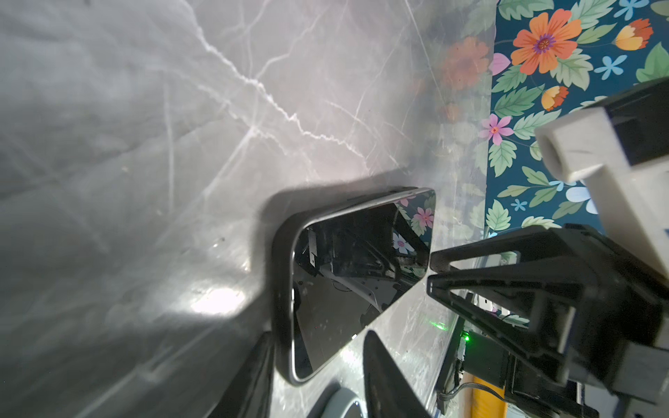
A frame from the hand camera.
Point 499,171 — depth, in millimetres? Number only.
535
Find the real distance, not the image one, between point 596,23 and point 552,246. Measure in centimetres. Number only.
45.3
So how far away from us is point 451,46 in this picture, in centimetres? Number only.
24.0
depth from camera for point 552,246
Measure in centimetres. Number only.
16.2
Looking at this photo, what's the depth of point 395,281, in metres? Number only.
0.155
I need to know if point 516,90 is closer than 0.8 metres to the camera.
Yes.
